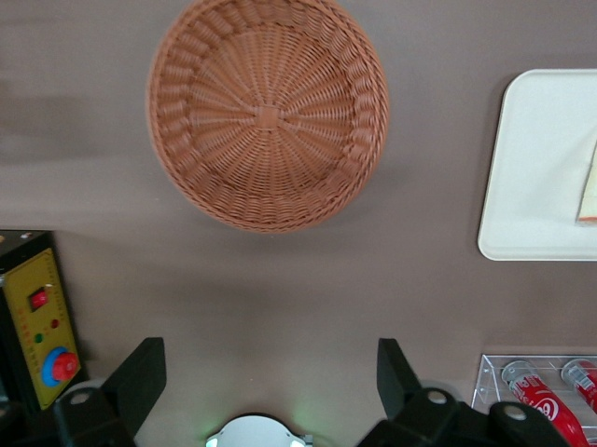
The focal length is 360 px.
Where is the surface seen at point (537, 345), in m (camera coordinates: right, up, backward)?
(0.400, -0.199, -0.608)

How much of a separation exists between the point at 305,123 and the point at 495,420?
43.2 cm

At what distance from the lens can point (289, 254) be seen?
55.9cm

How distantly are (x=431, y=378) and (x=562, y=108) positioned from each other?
46.9cm

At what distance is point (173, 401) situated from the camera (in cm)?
66.6

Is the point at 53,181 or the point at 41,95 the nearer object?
the point at 41,95

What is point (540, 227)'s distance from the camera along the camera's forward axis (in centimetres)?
53.4

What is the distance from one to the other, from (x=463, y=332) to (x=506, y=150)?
302 millimetres

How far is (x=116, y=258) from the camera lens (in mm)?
568

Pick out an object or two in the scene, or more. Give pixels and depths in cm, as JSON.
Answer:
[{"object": "tray", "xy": [533, 168], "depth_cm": 50.5}]

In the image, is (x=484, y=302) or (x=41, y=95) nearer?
(x=41, y=95)

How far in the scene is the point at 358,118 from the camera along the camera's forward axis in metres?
0.463

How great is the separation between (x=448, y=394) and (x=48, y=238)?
2.004ft

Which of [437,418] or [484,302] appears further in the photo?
[484,302]

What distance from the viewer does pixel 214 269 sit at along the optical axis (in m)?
0.571

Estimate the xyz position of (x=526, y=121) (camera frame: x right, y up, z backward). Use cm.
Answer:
(30.3, 14.4, -48.3)

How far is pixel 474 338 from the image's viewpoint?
23.81 inches

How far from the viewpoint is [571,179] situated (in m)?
0.509
